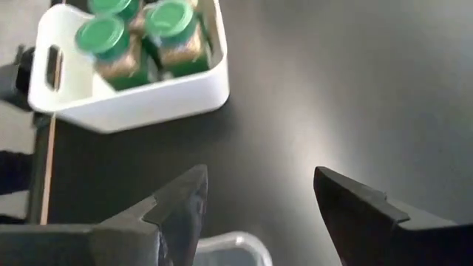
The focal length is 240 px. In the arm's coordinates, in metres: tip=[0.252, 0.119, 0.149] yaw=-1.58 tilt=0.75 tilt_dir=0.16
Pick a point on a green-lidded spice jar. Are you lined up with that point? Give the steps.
Green-lidded spice jar: pixel (126, 66)
Spot straight below the gripper: (272, 206)
Offset right in the picture ≈ -0.130 m
Offset up in the picture ≈ 0.121 m
Picture right, in the arm's axes = (cos(yaw), sin(yaw)) = (cos(-1.58), sin(-1.58)) = (-0.009, -1.000)
Picture up, in the arm's axes = (-sin(yaw), cos(yaw)) = (1.000, -0.009)
Move = offset right × picture right + offset up × picture up = -0.130 × (-0.009, -1.000) + 0.121 × (1.000, -0.009) = (0.122, 0.129) m
Goal = tip + move = (0.252, 0.119) + (0.122, 0.129) = (0.374, 0.248) m
Length of the move = √(0.122² + 0.129²) = 0.178 m
Lined up (within 0.02 m)? 0.178 ≥ 0.02, so no
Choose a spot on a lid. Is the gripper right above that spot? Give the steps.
Lid: pixel (102, 36)
Spot straight below the gripper: (272, 206)
Offset right in the picture ≈ -0.140 m
Offset up in the picture ≈ 0.136 m
Picture right, in the arm's axes = (cos(yaw), sin(yaw)) = (cos(-1.58), sin(-1.58)) = (-0.009, -1.000)
Picture up, in the arm's axes = (-sin(yaw), cos(yaw)) = (1.000, -0.009)
Move = offset right × picture right + offset up × picture up = -0.140 × (-0.009, -1.000) + 0.136 × (1.000, -0.009) = (0.137, 0.139) m
Goal = tip + move = (0.252, 0.119) + (0.137, 0.139) = (0.389, 0.258) m
Length of the move = √(0.137² + 0.139²) = 0.195 m
Lined up (within 0.02 m)? 0.195 ≥ 0.02, so no
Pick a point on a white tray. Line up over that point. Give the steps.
White tray: pixel (109, 111)
Spot straight below the gripper: (272, 206)
Offset right in the picture ≈ -0.166 m
Offset up in the picture ≈ 0.092 m
Picture right, in the arm's axes = (cos(yaw), sin(yaw)) = (cos(-1.58), sin(-1.58)) = (-0.009, -1.000)
Picture up, in the arm's axes = (-sin(yaw), cos(yaw)) = (1.000, -0.009)
Move = offset right × picture right + offset up × picture up = -0.166 × (-0.009, -1.000) + 0.092 × (1.000, -0.009) = (0.093, 0.165) m
Goal = tip + move = (0.252, 0.119) + (0.093, 0.165) = (0.345, 0.284) m
Length of the move = √(0.093² + 0.165²) = 0.189 m
Already lined up (within 0.02 m)? 0.189 ≥ 0.02, so no
